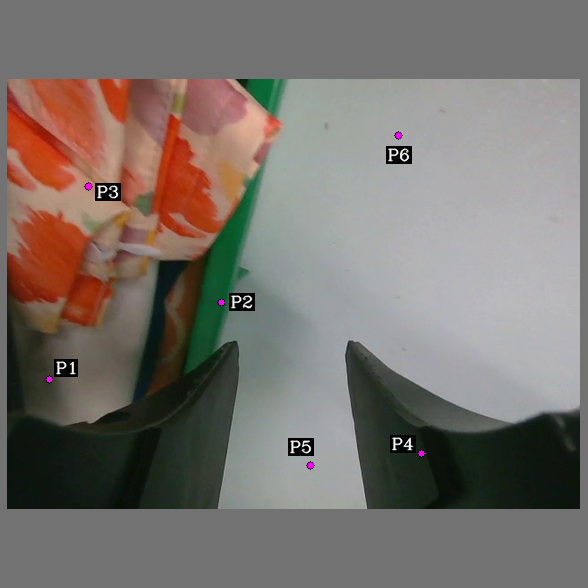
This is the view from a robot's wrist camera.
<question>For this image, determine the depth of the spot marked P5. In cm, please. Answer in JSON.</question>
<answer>{"value_cm": 25.6}</answer>
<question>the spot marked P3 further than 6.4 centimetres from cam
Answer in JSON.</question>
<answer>{"value": true}</answer>
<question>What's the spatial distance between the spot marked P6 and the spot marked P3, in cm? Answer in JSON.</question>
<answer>{"value_cm": 14.3}</answer>
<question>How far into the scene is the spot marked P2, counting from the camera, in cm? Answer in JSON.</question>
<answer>{"value_cm": 15.4}</answer>
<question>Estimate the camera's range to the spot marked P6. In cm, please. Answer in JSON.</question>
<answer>{"value_cm": 17.5}</answer>
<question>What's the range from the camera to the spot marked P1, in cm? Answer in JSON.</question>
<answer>{"value_cm": 15.5}</answer>
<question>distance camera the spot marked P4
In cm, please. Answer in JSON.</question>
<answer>{"value_cm": 6.2}</answer>
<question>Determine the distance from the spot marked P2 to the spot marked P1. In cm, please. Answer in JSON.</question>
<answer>{"value_cm": 8.5}</answer>
